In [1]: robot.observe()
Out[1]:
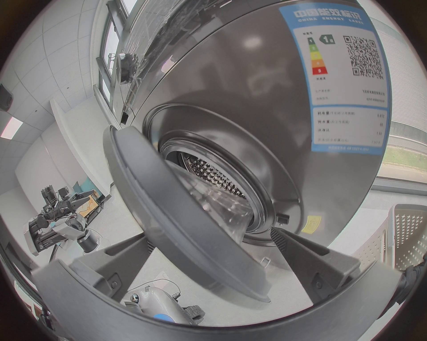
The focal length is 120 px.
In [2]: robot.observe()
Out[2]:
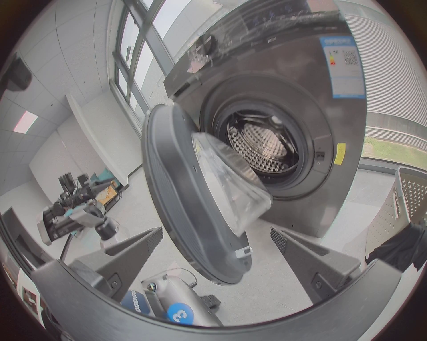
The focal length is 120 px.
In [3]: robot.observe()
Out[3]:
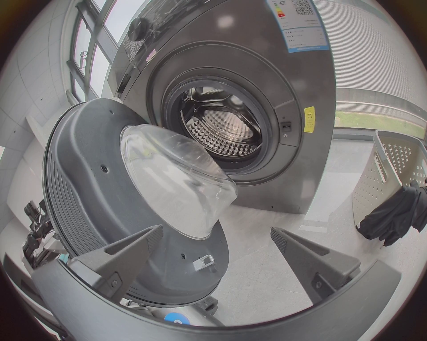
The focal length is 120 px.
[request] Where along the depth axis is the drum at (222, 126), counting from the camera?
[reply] 59.9cm.
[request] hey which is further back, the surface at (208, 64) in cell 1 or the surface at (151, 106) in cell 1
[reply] The surface at (151, 106) in cell 1.
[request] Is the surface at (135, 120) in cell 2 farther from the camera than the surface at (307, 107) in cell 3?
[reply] Yes.
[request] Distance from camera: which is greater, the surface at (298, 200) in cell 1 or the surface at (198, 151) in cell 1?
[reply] The surface at (198, 151) in cell 1.
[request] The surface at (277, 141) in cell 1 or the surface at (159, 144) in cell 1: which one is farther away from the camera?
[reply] The surface at (159, 144) in cell 1.
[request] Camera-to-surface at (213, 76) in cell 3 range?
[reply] 18.3cm.
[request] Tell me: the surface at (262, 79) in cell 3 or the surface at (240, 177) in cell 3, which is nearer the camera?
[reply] The surface at (262, 79) in cell 3.
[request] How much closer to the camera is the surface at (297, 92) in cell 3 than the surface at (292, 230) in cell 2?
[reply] 33.4cm.
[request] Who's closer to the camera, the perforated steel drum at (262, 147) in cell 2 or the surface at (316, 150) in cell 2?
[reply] The surface at (316, 150) in cell 2.
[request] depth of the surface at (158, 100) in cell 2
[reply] 170.3cm.
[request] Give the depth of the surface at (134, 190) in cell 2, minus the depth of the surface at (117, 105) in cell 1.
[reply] 185.9cm.
